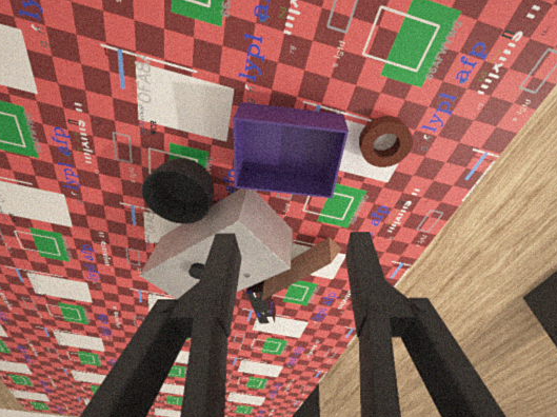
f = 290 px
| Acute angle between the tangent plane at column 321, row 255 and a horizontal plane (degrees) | 90 degrees |
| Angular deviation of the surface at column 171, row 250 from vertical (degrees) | 0 degrees |
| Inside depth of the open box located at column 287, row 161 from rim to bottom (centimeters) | 4.4 centimetres |
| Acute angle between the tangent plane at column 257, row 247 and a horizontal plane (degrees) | 1 degree |
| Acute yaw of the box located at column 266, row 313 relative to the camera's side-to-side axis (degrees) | 78 degrees |
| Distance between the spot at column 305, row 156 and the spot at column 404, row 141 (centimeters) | 12.2 centimetres |
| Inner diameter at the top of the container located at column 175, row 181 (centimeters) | 8.6 centimetres |
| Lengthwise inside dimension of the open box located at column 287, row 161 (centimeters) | 11.8 centimetres |
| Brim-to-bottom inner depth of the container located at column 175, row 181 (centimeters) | 3.9 centimetres |
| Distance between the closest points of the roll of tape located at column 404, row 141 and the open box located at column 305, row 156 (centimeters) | 2.5 centimetres |
